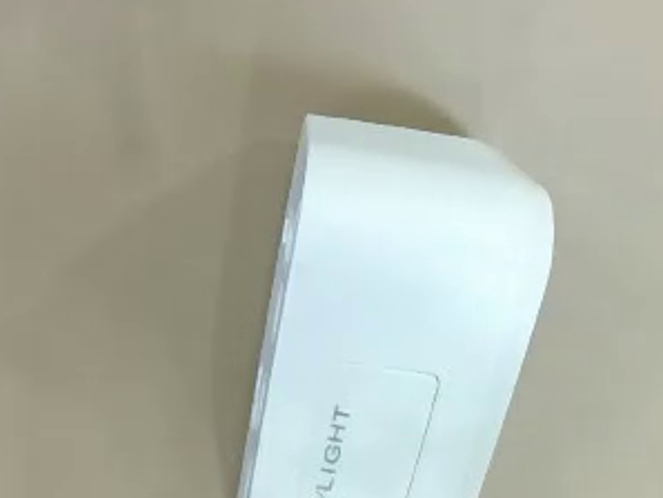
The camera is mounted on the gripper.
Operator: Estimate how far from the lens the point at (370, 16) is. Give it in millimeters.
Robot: 197
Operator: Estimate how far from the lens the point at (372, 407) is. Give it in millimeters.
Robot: 148
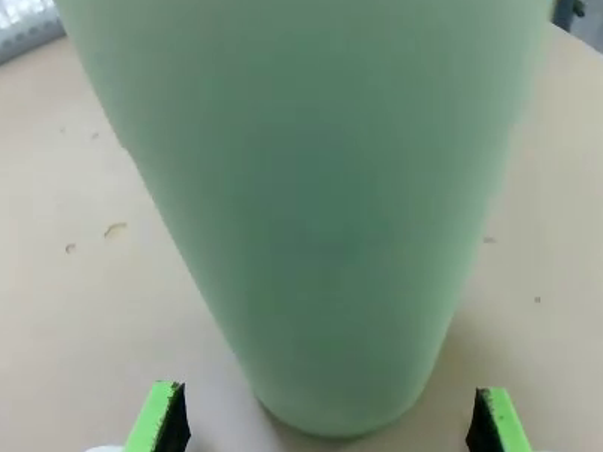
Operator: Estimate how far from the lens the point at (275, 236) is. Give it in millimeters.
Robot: 87
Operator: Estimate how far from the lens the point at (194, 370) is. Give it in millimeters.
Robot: 186
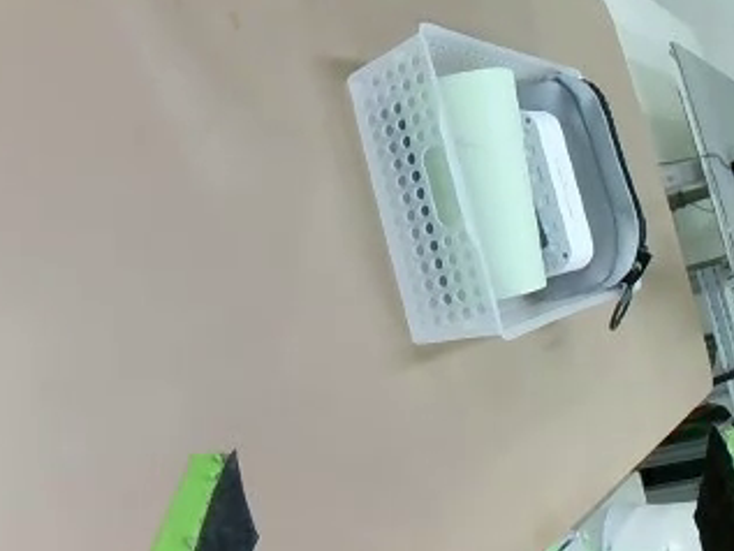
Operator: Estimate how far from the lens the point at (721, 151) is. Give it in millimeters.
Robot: 2004
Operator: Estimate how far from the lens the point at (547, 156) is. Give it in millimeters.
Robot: 644
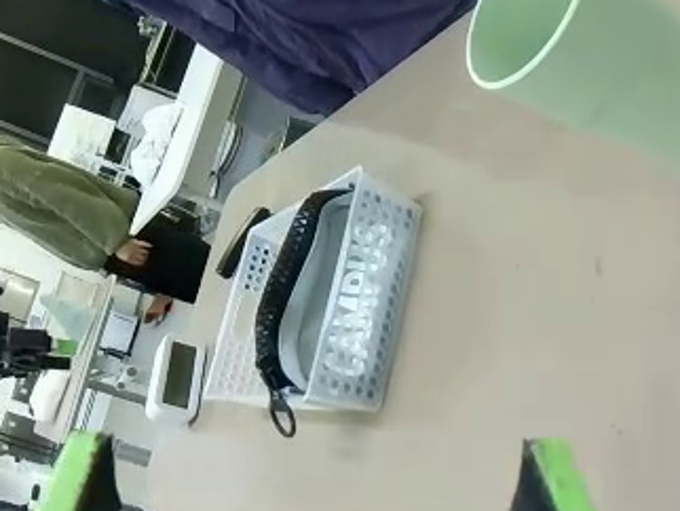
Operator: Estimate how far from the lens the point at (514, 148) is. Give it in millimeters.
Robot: 592
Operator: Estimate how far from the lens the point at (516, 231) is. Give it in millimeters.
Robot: 554
